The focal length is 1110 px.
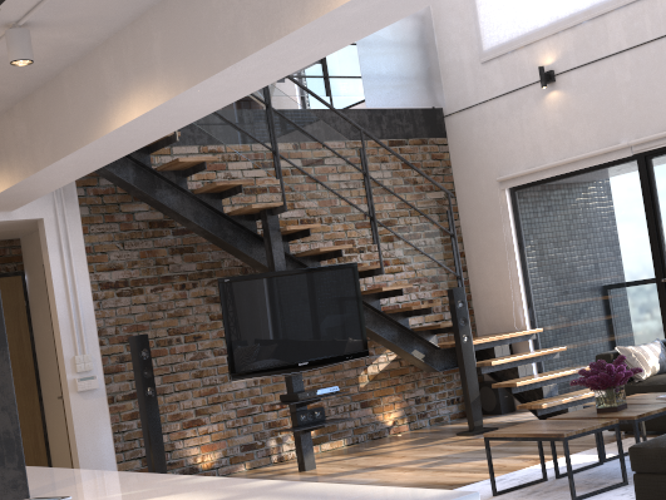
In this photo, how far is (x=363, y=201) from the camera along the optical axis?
8824mm

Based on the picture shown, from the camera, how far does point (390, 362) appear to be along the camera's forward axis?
9943 mm

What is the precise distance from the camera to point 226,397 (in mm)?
9031

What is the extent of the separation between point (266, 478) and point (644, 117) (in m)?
4.05

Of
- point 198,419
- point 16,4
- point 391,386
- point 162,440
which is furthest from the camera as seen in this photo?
point 391,386

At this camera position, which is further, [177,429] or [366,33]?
[177,429]

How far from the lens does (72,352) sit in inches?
331

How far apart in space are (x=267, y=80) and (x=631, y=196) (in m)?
4.63

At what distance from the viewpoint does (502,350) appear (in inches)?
378

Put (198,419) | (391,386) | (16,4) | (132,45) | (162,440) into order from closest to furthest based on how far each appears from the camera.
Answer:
1. (16,4)
2. (132,45)
3. (162,440)
4. (198,419)
5. (391,386)

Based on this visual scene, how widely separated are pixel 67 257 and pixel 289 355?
1.79 metres

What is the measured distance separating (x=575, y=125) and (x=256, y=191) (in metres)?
2.73

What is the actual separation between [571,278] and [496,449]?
87.1 inches

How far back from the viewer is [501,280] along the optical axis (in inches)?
401

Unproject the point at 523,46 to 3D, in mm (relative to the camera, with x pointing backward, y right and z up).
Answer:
(-9674, 1669, 1782)

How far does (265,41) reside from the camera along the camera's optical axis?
178 inches

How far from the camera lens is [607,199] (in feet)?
29.8

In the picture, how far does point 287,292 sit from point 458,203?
9.25 ft

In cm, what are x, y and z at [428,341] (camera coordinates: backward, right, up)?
(-953, 82, -79)

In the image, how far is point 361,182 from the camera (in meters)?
8.84

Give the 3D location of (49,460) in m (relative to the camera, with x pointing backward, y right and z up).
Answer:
(-10.00, -2.46, -1.84)

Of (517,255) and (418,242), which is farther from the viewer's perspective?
(517,255)

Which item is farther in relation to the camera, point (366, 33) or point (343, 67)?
point (343, 67)
